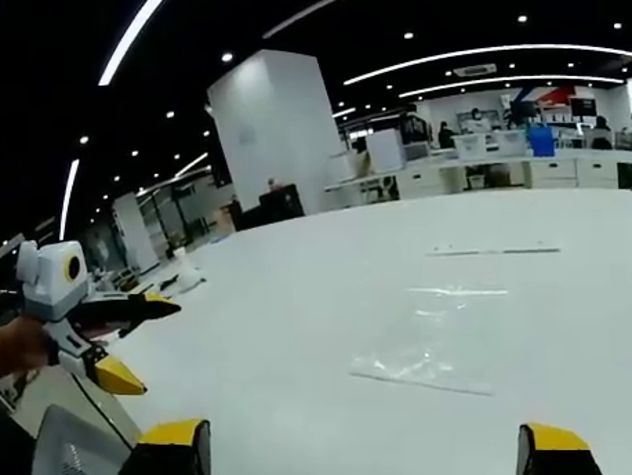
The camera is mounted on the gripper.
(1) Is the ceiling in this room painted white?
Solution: No, the ceiling is black or very dark.
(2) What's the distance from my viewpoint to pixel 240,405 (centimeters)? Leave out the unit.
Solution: 32.5
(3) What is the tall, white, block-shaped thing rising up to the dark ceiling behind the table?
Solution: It is a white pillar.
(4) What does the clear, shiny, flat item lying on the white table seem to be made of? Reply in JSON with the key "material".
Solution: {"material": "plastic"}
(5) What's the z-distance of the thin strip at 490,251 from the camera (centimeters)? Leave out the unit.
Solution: 50.8
